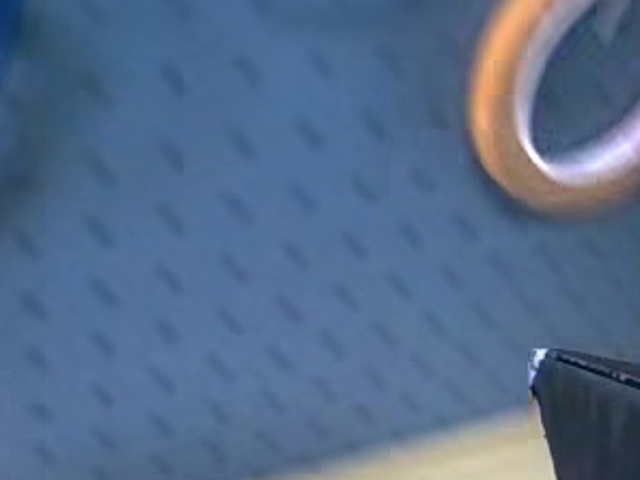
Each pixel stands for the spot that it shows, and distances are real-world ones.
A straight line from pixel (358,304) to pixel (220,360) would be 5.8 cm long.
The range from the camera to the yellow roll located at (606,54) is 31.4 cm.
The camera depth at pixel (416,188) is 31.4 cm.
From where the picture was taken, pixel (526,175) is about 32.7 cm away.
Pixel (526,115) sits 31.1 cm from the camera.
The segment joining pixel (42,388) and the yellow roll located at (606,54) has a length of 22.7 cm.
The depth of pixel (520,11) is 28.6 cm.
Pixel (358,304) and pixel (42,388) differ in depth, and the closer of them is pixel (42,388).
